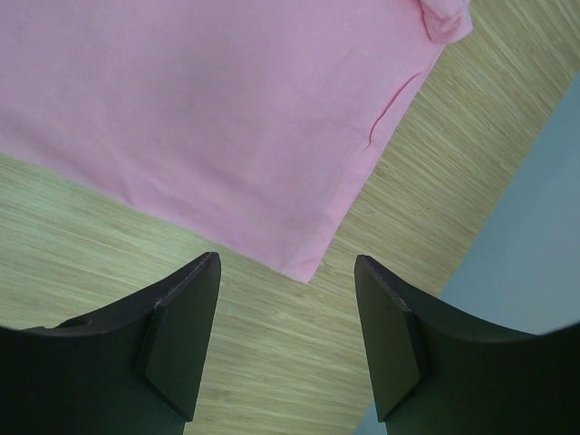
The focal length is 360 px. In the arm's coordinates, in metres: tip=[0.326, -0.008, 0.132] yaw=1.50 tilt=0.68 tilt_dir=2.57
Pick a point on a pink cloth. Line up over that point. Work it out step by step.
Pink cloth: pixel (222, 117)
Spot straight below the gripper: (226, 198)
Offset right in the image ≈ -0.002 m
Offset up in the image ≈ 0.056 m
Image right, in the arm's axes = (cos(yaw), sin(yaw)) = (cos(1.50), sin(1.50)) = (0.071, 0.997)
Image up, in the arm's axes = (-sin(yaw), cos(yaw)) = (-0.997, 0.071)
Move = offset right × image right + offset up × image up = -0.002 × (0.071, 0.997) + 0.056 × (-0.997, 0.071) = (-0.056, 0.002) m
Target = tip + move = (0.326, -0.008) + (-0.056, 0.002) = (0.270, -0.006) m
Distance to move = √((-0.056)² + 0.002²) = 0.056 m
Lined up to begin with (within 0.02 m)? 0.056 ≥ 0.02, so no
